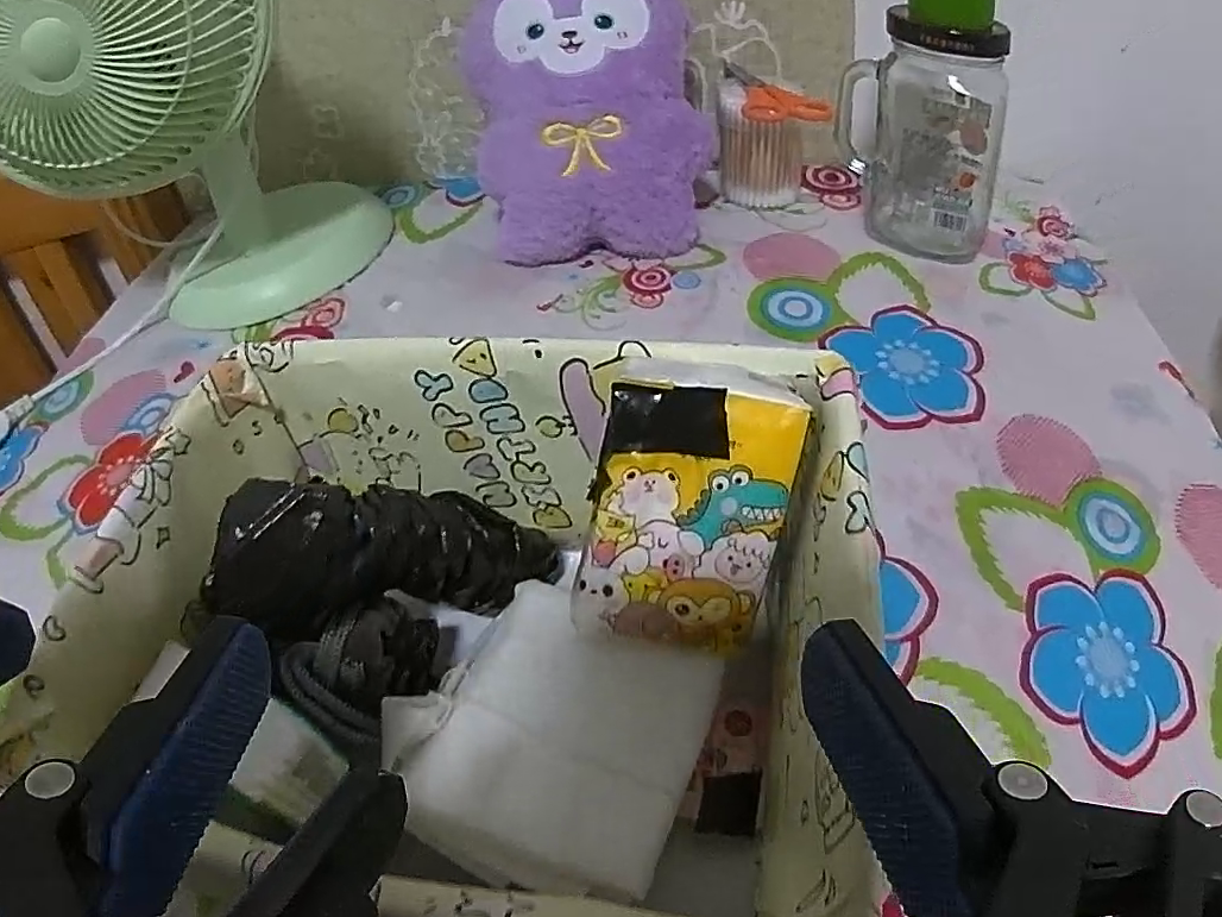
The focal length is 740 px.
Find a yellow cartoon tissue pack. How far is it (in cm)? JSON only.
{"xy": [695, 519], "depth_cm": 18.4}
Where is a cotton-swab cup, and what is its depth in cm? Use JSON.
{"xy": [761, 138], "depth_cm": 41.4}
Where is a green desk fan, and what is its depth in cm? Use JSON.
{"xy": [113, 67], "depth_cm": 28.5}
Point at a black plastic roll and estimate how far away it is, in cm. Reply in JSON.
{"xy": [363, 542], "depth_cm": 18.9}
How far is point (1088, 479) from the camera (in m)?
0.252
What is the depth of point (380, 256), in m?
0.474
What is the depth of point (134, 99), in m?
0.302
